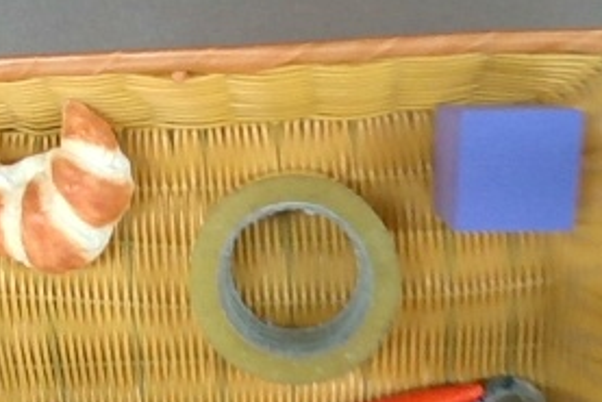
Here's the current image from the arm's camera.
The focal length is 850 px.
Input: Does the tape have a width larger than 7 cm? Write 1 for yes and 0 for no.
Output: 1
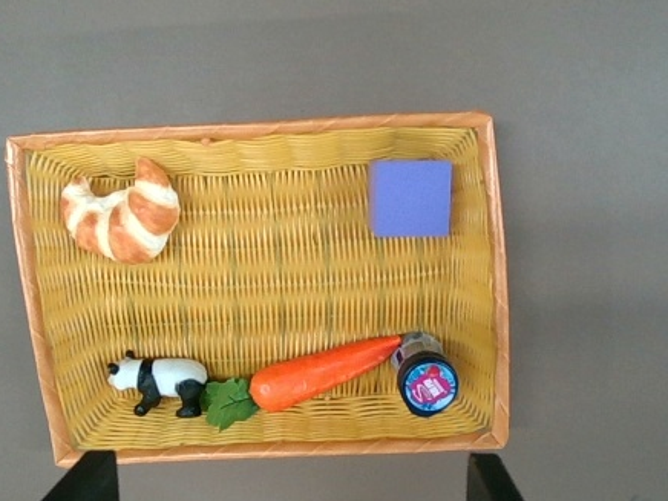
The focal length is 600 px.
Input: Does the basket have a width larger than 50 cm? Write 1 for yes and 0 for no.
Output: 0
